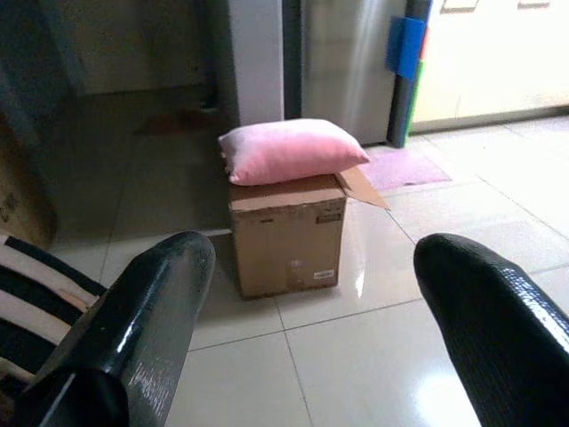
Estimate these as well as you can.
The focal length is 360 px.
> Check if pixel 243,249 is closer to camera than pixel 19,284.
No.
> Of pixel 260,161 and pixel 458,358, which one is farther from the camera?
Pixel 260,161.
> How far is pixel 276,198 from me, looking through this camera?
About 95.9 centimetres.
> Which one is closer up, pixel 341,288 or pixel 64,275?
Pixel 64,275.
> Determine the distance from pixel 64,275 to pixel 19,284.
About 9.2 centimetres.
> how far away is pixel 276,198 from pixel 458,358
About 88.4 centimetres.
> Please compute the straight-line distance between pixel 243,249 and pixel 341,288.
About 35.5 centimetres.
